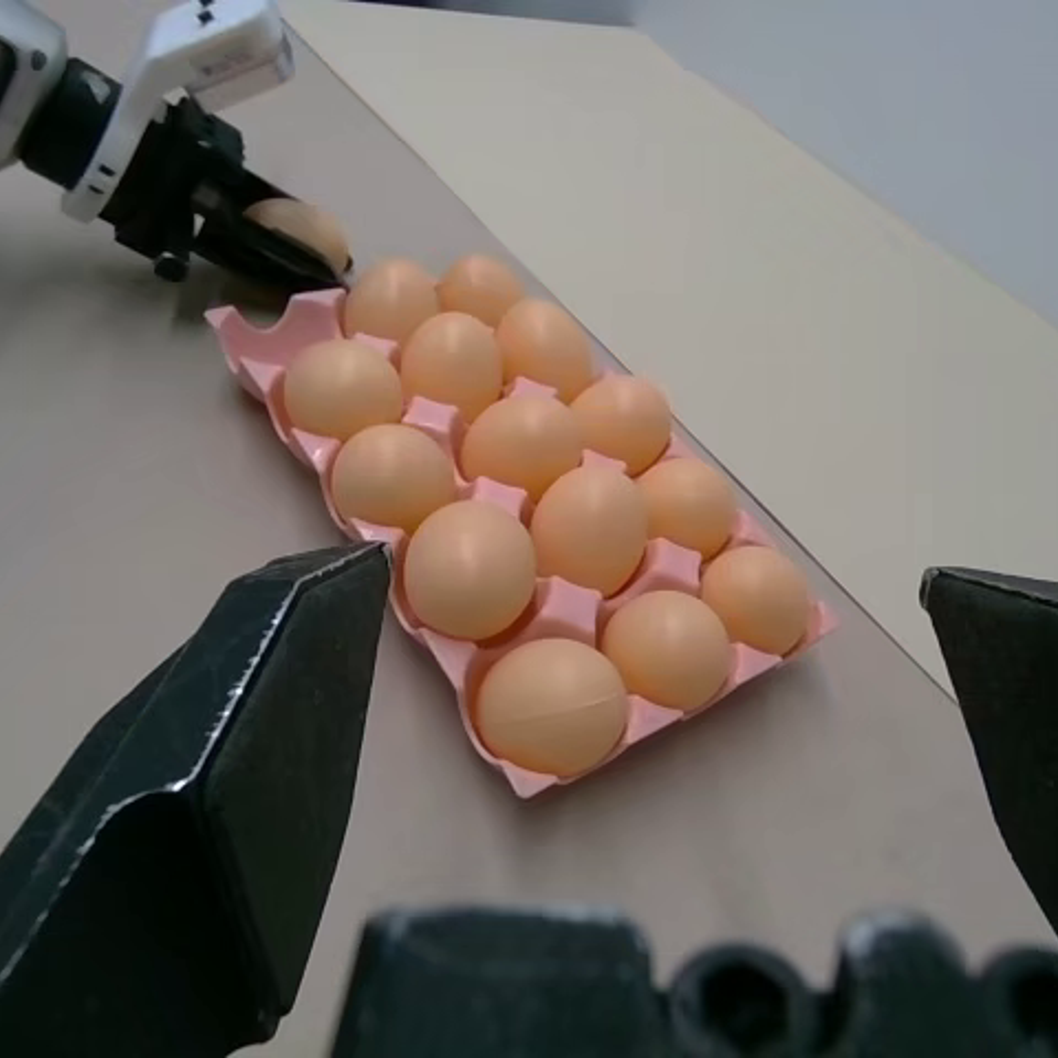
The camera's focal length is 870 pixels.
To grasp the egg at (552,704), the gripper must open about 4.2 cm.
